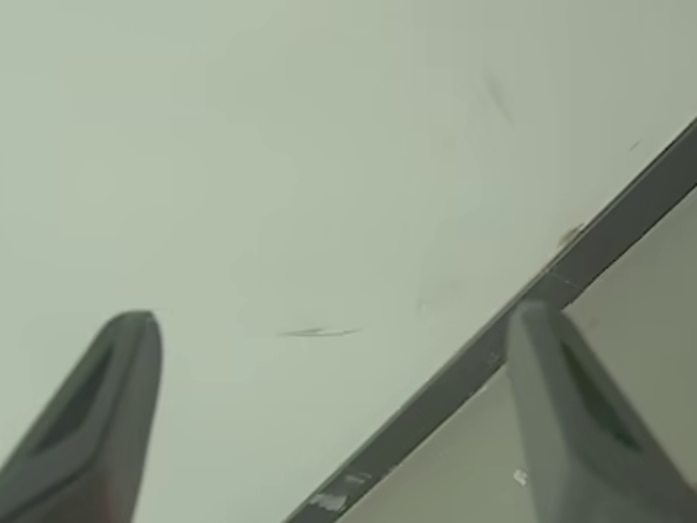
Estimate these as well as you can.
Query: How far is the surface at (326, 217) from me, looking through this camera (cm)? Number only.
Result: 67.1
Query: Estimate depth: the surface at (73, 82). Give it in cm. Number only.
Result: 56.8
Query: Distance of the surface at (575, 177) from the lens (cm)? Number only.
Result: 67.7
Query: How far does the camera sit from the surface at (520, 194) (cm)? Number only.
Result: 68.2
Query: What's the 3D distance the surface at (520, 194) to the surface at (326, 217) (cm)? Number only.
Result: 14.6
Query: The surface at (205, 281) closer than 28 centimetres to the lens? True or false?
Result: False
